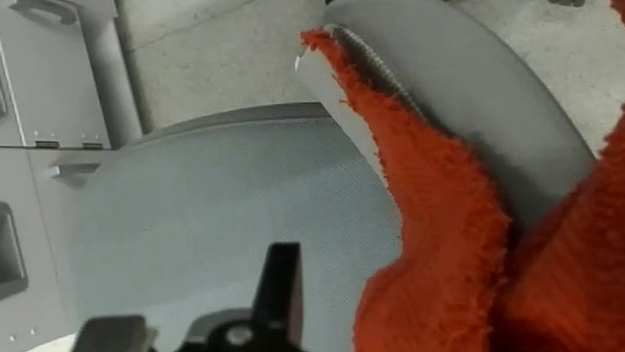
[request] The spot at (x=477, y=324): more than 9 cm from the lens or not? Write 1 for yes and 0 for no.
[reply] 1
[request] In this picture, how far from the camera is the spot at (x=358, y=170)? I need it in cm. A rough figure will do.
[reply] 66 cm
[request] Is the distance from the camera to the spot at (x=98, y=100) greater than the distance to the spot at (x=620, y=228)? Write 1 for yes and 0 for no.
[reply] 1
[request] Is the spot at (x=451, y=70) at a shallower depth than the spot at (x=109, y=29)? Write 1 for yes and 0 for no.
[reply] 1
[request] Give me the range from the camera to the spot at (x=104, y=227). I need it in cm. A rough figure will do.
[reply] 76 cm
